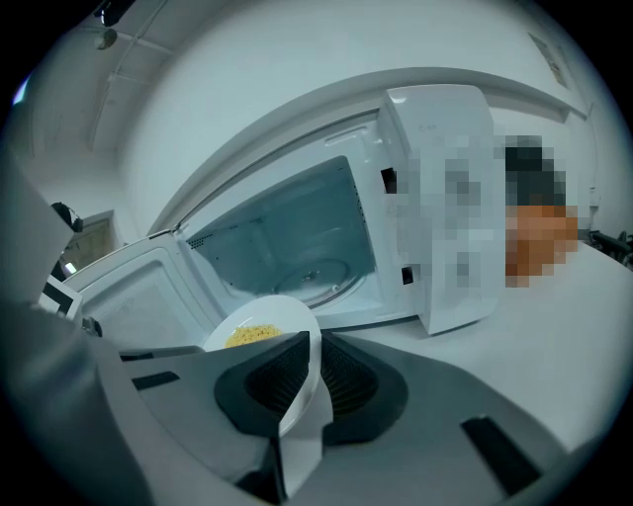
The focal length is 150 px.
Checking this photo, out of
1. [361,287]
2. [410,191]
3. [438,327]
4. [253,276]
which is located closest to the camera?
[410,191]

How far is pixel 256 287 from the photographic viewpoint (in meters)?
0.361

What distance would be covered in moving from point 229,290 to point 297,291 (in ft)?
0.487

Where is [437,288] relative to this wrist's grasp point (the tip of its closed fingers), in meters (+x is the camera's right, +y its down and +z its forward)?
(0.121, -0.023, 0.010)

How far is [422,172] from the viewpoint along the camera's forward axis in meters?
0.087

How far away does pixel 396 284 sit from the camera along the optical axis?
160 mm

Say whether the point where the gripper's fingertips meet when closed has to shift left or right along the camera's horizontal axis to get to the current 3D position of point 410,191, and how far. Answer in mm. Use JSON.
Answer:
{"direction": "right", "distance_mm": 85}

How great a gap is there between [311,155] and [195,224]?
197 mm

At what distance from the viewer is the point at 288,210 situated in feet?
1.386

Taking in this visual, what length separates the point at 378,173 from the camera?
0.400 feet

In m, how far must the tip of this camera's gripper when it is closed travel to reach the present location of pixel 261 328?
0.068

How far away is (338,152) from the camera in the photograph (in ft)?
0.400

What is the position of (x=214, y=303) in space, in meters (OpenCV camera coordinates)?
(-0.193, 0.089, 0.242)

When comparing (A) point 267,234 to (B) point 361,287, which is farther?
(A) point 267,234

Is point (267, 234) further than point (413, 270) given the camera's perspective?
Yes

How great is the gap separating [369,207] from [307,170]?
72mm

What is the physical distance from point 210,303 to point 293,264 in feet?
0.861

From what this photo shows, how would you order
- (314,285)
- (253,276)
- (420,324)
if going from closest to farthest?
(420,324), (314,285), (253,276)

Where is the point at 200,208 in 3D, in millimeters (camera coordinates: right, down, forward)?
(-166, -69, 176)

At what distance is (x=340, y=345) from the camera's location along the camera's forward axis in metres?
0.087

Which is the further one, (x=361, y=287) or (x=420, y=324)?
(x=361, y=287)

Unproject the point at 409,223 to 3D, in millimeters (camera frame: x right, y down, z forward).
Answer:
(88, -31, 127)

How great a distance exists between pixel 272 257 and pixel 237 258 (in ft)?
0.432

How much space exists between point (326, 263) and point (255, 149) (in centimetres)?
28.9

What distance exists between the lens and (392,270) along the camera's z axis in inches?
6.11

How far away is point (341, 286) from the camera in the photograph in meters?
0.255

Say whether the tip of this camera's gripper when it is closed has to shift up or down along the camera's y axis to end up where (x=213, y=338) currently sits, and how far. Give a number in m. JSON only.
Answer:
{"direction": "down", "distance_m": 0.045}
